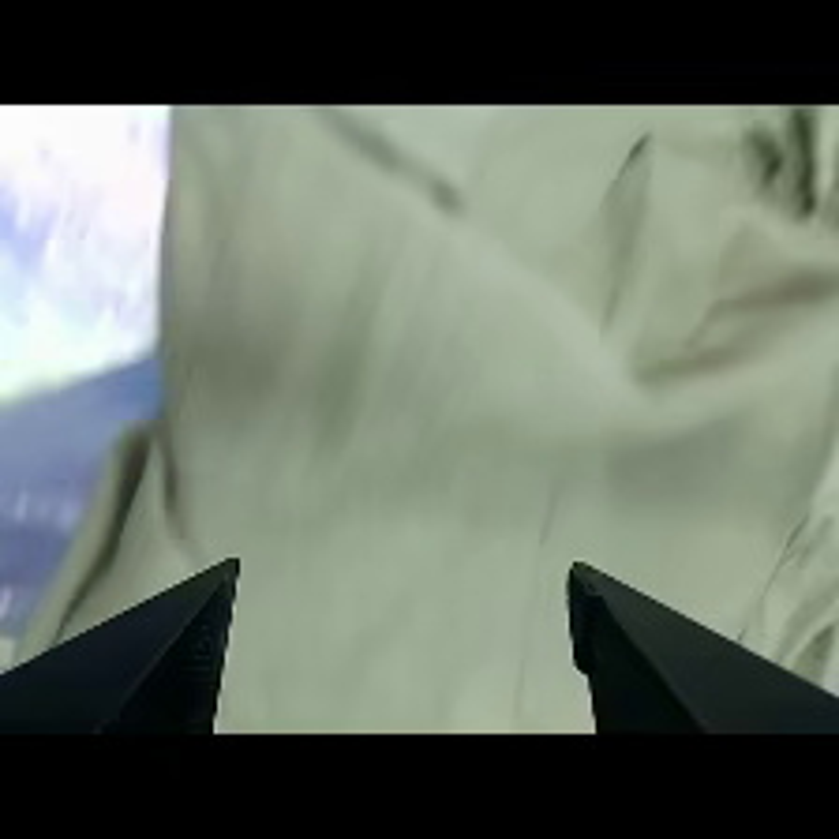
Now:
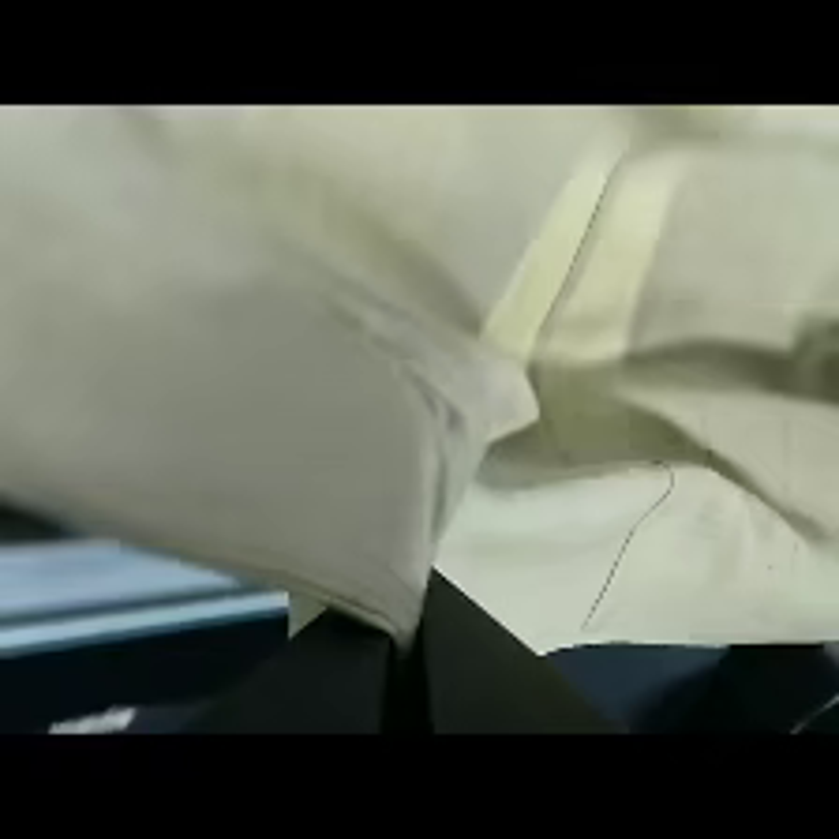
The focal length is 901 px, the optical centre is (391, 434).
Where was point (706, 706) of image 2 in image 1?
out of view
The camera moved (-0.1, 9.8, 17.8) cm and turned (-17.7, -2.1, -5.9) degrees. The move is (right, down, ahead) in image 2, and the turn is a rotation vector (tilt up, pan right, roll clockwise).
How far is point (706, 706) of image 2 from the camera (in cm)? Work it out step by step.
Match in image 1: out of view, so can't triangulate
Estimated depth ~ 51.2 cm
